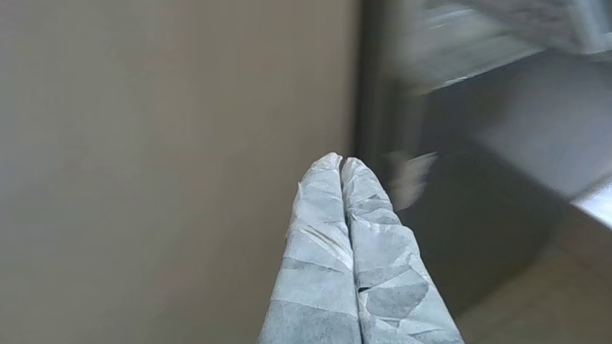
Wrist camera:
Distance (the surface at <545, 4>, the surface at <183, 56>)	35.8 cm
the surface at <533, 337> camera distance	117.8 cm
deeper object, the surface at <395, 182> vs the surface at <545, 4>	the surface at <395, 182>
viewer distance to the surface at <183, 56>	40.6 cm
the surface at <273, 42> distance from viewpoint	44.6 cm
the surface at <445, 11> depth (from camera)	52.9 cm
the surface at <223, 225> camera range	56.2 cm
